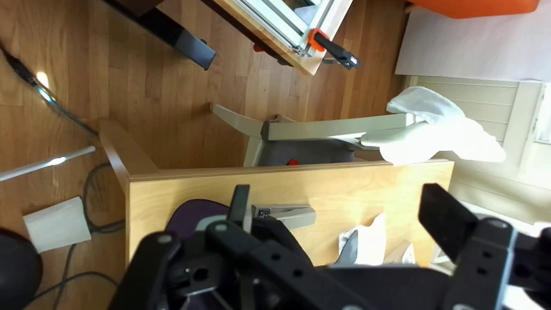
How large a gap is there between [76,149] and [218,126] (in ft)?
1.741

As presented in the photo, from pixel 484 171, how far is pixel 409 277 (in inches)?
64.79

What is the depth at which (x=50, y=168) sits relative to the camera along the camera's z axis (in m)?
1.076

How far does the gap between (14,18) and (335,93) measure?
1.330 meters

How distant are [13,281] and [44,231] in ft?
0.561

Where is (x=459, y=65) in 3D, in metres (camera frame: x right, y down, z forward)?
(0.874, -0.438, 1.512)

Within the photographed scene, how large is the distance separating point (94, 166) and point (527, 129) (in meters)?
1.718

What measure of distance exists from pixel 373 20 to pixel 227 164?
43.56 inches

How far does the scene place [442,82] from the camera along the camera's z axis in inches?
64.58

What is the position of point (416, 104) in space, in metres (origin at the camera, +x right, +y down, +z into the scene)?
(0.256, -0.096, 0.579)

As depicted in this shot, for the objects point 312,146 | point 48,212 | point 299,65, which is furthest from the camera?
point 48,212

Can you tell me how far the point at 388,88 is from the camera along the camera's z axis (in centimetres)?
189.9

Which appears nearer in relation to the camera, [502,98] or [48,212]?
[48,212]

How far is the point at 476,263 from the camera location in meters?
0.088

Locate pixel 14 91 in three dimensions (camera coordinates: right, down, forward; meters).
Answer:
(-0.815, -0.203, 0.983)

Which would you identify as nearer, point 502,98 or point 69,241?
point 69,241

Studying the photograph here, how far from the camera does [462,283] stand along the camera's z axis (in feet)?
0.255

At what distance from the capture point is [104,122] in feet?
3.655

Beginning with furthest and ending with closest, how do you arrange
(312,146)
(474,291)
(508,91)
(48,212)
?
(508,91) → (48,212) → (312,146) → (474,291)

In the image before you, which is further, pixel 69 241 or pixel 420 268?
pixel 69 241

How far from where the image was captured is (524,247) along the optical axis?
0.364ft

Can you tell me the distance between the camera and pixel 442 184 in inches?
36.87

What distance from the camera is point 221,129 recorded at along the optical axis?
4.547 ft
